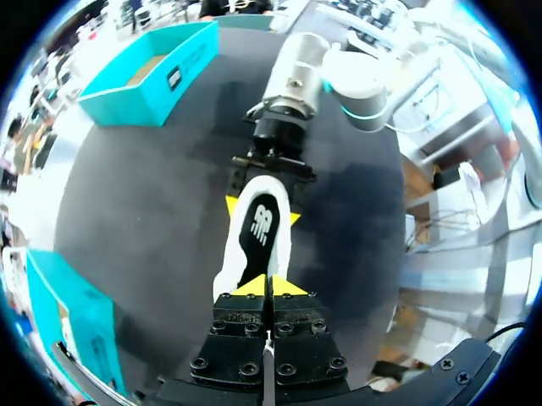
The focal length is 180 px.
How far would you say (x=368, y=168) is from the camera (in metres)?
0.382

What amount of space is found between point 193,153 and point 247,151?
113 mm

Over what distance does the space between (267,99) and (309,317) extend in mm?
288

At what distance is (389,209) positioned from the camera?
0.365m

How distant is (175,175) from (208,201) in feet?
0.303

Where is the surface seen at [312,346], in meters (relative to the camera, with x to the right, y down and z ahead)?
(0.017, 0.056, 0.055)

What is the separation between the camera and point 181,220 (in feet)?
0.992

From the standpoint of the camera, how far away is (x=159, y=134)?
1.097 ft

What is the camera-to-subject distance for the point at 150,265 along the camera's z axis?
0.897 feet

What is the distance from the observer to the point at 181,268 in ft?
0.926

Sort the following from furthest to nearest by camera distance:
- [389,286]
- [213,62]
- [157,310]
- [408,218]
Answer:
1. [408,218]
2. [213,62]
3. [389,286]
4. [157,310]

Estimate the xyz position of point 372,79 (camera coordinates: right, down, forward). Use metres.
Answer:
(0.162, -0.204, 0.195)

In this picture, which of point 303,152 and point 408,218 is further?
point 408,218

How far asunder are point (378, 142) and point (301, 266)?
0.390 m

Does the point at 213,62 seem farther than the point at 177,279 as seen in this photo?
Yes

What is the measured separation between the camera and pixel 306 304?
81mm

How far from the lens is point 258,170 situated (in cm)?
29.0

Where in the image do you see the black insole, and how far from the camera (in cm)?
(258, 228), 28.2 cm
